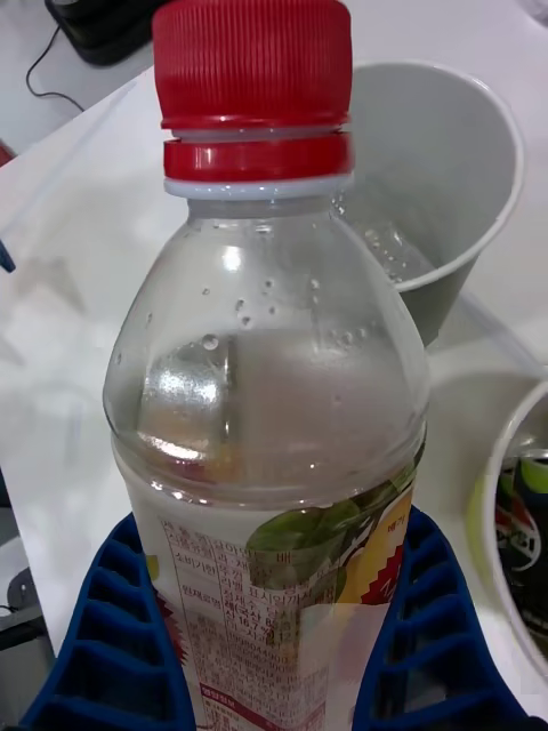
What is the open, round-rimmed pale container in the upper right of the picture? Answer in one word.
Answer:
Cup
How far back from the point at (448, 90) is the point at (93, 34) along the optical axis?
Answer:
Just about 158.6 centimeters.
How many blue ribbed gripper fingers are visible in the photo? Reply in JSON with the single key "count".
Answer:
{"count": 2}
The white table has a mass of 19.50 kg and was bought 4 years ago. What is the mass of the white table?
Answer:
The white table has a mass of 19.50 kg.
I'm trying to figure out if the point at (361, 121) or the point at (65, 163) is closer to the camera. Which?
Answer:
The point at (361, 121) is nearer the lens.
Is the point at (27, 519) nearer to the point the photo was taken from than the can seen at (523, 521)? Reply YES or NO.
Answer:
NO.
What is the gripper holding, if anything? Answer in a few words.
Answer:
a clear plastic bottle
